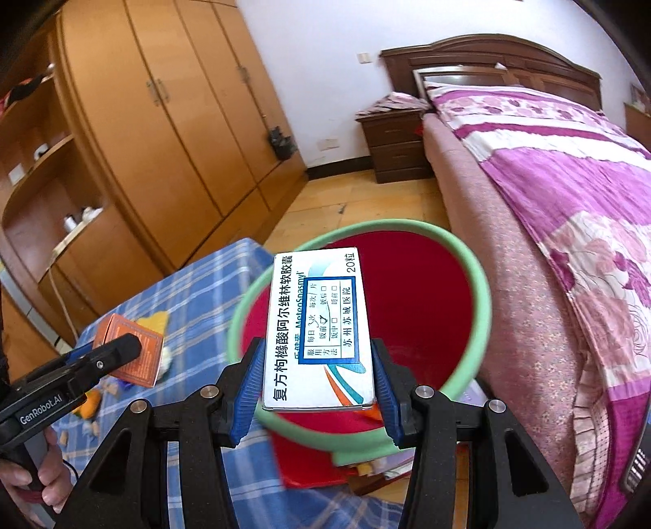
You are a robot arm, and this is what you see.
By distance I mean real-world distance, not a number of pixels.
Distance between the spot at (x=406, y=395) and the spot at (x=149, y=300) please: 509 mm
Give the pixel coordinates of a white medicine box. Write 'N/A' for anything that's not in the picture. (x=320, y=330)
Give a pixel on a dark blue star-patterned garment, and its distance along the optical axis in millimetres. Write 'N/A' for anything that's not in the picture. N/A
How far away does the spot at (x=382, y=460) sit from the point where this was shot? 314 mm
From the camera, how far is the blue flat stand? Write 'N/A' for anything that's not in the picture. N/A
